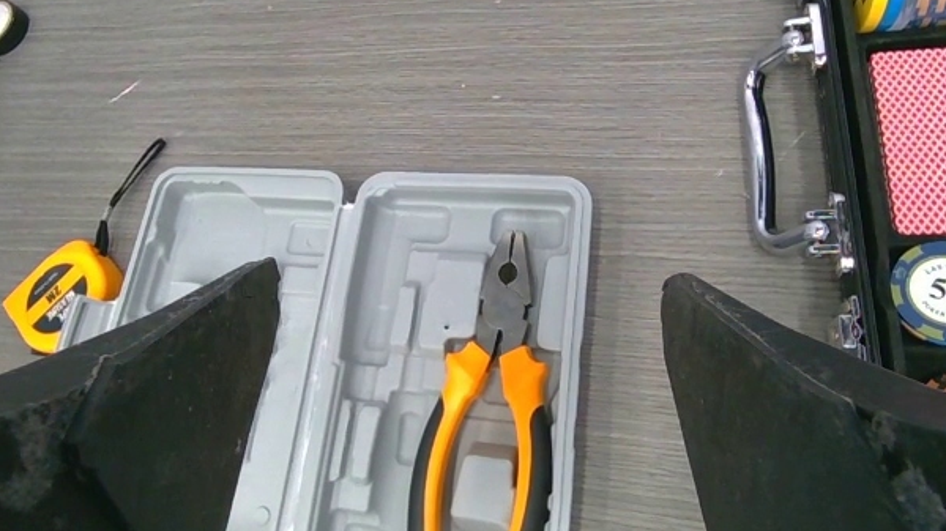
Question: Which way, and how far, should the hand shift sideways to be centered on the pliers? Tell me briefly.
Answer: Should be 15 mm to the right.

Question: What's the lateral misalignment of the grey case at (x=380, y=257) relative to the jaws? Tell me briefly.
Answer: I'd say 48 mm to the left.

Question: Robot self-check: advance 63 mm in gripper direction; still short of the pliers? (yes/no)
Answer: Yes

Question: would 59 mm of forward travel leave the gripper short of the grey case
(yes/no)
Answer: Yes

